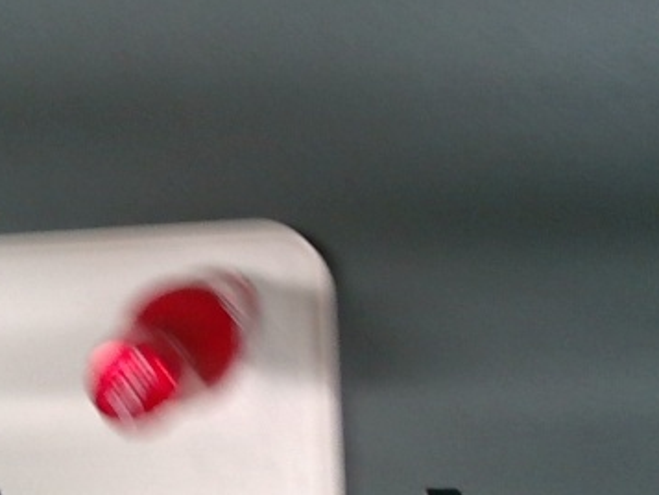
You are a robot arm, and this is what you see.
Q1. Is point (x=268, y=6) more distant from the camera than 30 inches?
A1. no

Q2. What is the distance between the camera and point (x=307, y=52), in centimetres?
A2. 39.2

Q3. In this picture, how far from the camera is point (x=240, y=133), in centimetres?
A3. 39.1

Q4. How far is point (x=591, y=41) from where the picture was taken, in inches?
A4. 15.9

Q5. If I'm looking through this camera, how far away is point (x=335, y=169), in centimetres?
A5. 39.5

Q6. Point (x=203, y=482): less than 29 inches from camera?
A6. yes

